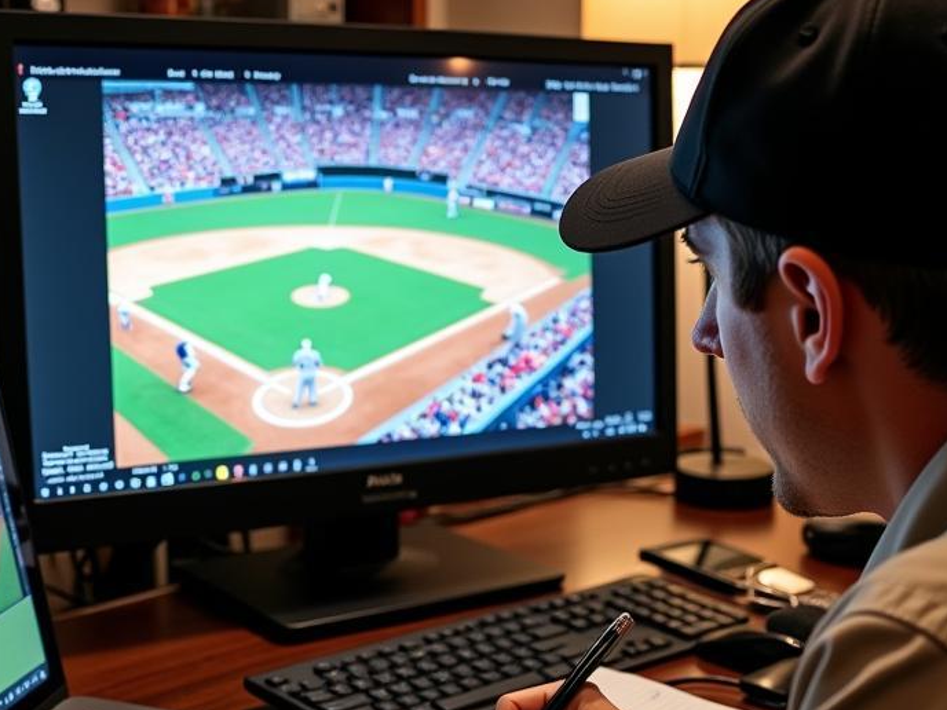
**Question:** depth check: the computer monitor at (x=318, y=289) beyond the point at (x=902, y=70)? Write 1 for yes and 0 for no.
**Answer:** 1

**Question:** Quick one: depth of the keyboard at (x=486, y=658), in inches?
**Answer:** 62.0 inches.

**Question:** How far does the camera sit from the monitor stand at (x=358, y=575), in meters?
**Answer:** 1.763 meters.

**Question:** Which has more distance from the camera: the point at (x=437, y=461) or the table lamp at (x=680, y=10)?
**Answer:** The table lamp at (x=680, y=10).

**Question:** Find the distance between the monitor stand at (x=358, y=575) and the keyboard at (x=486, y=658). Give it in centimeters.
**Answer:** 21.3 centimeters.

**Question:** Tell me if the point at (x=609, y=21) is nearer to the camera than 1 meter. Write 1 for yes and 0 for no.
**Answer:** 0

